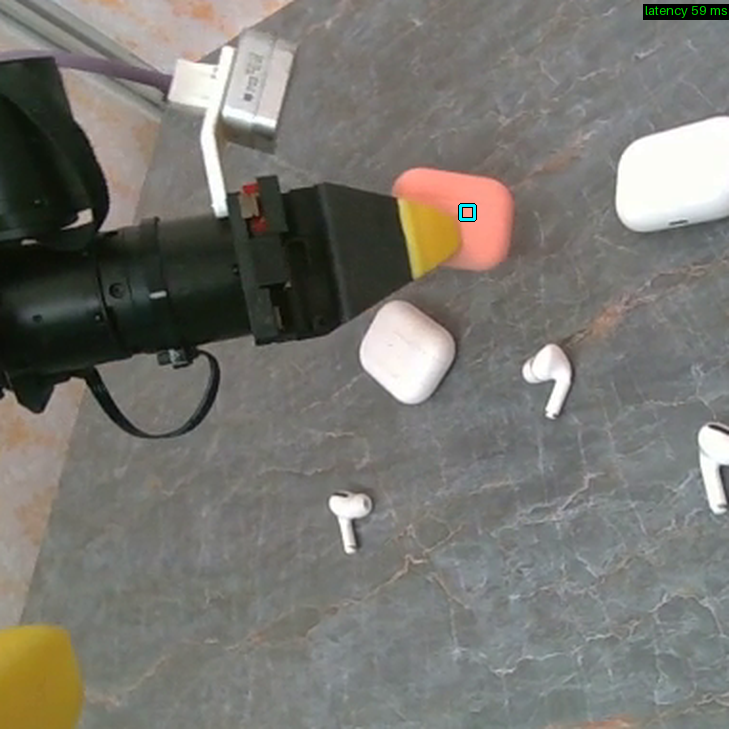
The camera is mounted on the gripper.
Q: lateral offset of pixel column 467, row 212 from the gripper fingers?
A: right 0.4 inches
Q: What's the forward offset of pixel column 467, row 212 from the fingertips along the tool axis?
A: 11.1 inches
